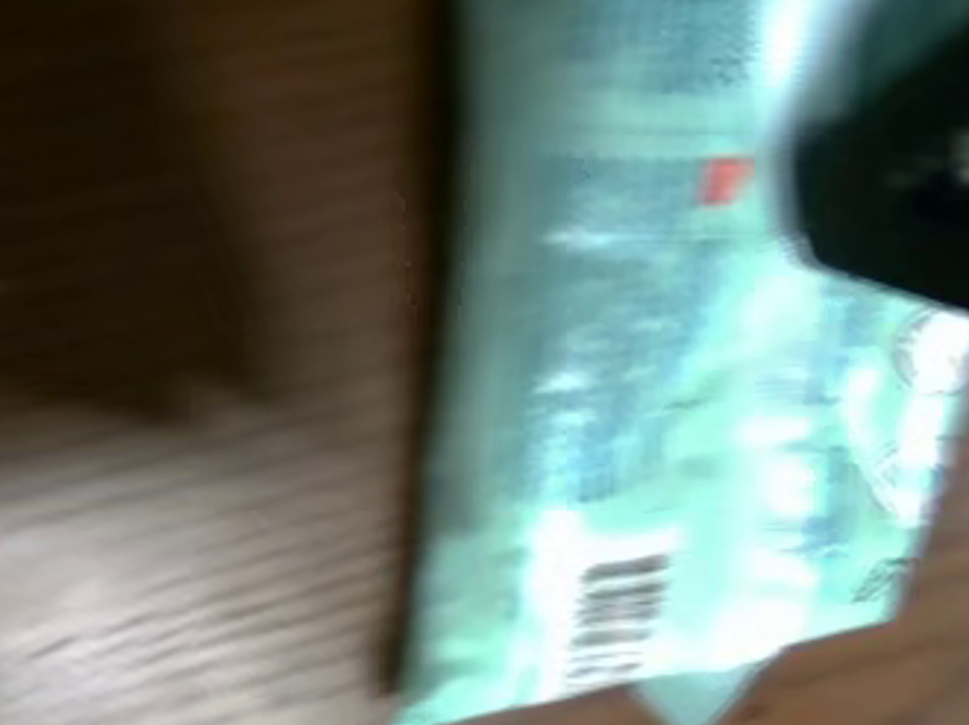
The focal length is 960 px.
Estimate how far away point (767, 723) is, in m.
0.181
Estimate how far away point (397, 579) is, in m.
0.140
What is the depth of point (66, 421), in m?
0.114
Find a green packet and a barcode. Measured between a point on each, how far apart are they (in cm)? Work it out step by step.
Green packet: at (703, 391), depth ≈ 11.6 cm
Barcode: at (623, 582), depth ≈ 12.3 cm
Difference in the image plane ≈ 2.5 cm
Depth difference = 12.3 - 11.6 = 0.7 cm
Distance = √(difference in the image plane² + depth difference²) = √(2.5² + 0.7²) = 2.6 cm
